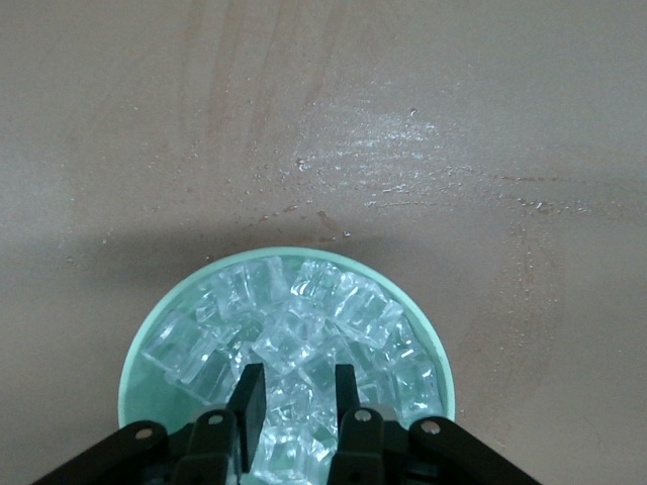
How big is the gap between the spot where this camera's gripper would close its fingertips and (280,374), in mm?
11

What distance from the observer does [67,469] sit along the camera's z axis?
0.095 meters

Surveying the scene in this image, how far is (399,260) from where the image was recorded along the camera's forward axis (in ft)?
0.670

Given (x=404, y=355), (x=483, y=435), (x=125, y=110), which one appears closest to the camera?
(x=404, y=355)

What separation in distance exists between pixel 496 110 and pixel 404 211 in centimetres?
6.9

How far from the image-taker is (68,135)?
194 mm

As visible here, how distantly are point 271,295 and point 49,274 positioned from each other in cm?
12.7

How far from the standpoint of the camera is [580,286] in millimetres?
208

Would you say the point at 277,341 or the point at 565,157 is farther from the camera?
the point at 565,157

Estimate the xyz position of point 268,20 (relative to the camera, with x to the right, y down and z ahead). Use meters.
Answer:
(-0.028, -0.110, 0.191)

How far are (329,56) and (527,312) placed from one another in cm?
16.9

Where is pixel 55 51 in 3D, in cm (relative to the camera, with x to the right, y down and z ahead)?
(-13.3, -9.5, 19.0)

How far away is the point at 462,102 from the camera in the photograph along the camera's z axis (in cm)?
19.7

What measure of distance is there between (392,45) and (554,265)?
14.2 cm

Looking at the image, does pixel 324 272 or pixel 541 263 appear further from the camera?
pixel 541 263

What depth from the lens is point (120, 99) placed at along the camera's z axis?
0.193 metres

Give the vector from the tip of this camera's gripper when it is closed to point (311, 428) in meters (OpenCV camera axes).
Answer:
(0.005, 0.021, 0.007)

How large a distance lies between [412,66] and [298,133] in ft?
0.218

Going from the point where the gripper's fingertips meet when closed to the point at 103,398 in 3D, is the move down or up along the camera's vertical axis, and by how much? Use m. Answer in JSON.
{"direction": "down", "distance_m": 0.023}

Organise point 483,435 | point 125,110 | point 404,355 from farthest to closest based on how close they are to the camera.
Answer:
point 483,435
point 125,110
point 404,355

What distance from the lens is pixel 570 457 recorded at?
21.7 cm

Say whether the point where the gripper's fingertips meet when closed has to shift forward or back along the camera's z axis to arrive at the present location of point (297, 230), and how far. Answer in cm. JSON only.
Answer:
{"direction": "forward", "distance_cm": 3.8}

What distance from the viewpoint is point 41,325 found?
0.203 metres

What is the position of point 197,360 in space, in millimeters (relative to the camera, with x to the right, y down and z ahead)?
(-54, 49, 164)

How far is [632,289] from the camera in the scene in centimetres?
20.9

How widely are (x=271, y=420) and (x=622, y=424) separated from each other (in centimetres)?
19.6
